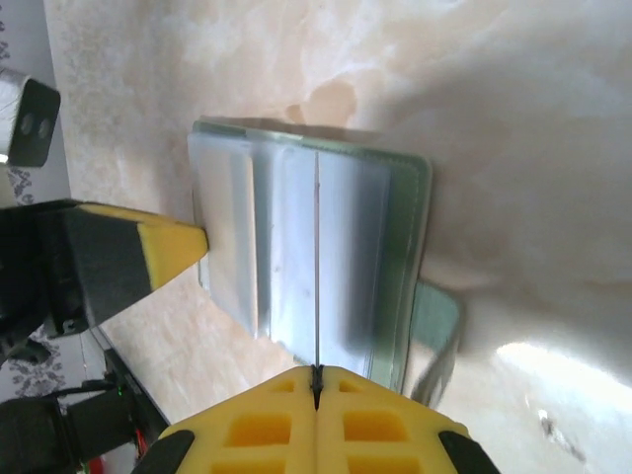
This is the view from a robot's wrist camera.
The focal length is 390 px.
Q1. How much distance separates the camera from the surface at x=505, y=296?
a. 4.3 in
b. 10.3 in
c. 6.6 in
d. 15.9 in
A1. a

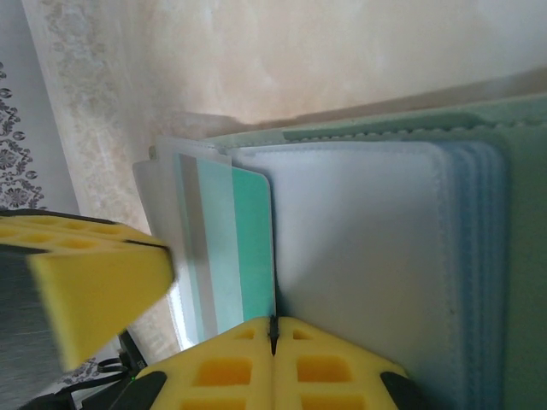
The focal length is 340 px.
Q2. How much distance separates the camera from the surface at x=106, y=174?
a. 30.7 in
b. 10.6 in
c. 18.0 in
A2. b

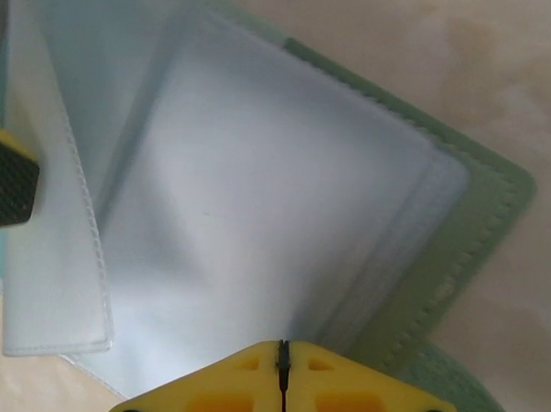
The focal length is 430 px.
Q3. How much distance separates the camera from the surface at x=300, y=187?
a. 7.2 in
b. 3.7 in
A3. b

